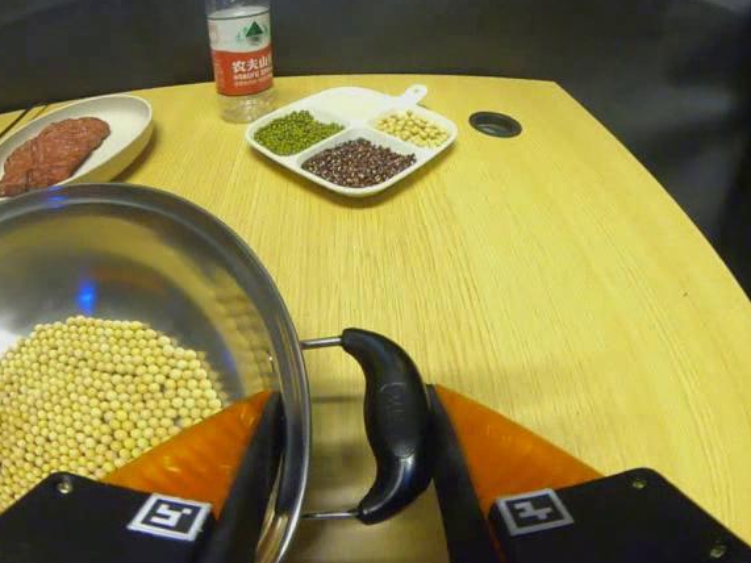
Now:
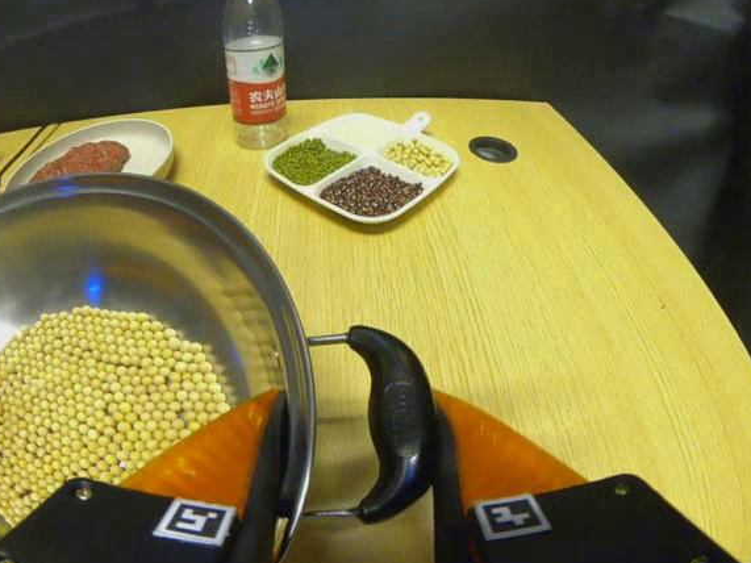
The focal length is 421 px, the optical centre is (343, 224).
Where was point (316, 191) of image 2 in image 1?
[298, 161]
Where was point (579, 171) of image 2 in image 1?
[587, 148]
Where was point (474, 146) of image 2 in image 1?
[474, 121]
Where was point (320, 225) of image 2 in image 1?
[301, 198]
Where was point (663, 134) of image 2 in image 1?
[677, 115]
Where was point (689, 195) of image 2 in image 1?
[707, 177]
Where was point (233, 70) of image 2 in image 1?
[215, 39]
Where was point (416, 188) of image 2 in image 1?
[408, 159]
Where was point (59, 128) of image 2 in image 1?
[44, 108]
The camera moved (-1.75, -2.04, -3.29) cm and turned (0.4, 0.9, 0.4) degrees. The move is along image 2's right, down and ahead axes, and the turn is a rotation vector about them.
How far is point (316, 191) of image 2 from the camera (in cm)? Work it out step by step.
In image 1: (298, 161)
Lens distortion: too large to triangulate
Depth by eye: about 35.4 cm
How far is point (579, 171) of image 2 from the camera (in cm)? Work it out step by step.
In image 1: (587, 148)
Lens distortion: too large to triangulate
Depth by eye: about 40.3 cm
